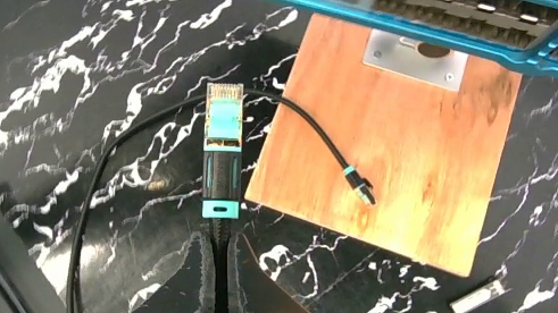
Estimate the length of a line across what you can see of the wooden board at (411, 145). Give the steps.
Actual size ≈ 19.6 cm
Endpoints: (303, 107), (495, 175)
Size in pixels = √((495 - 303)² + (175 - 107)²) = 204 px
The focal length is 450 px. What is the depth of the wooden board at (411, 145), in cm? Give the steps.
Distance = focal length × actual size / size in pixels = 450 × 19.6 / 204 = 43.2 cm
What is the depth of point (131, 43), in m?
0.480
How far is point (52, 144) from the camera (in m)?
0.461
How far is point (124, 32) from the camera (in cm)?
48.3
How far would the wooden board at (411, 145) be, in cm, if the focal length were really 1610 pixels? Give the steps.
Distance = focal length × actual size / size in pixels = 1610 × 19.6 / 204 = 154.7 cm
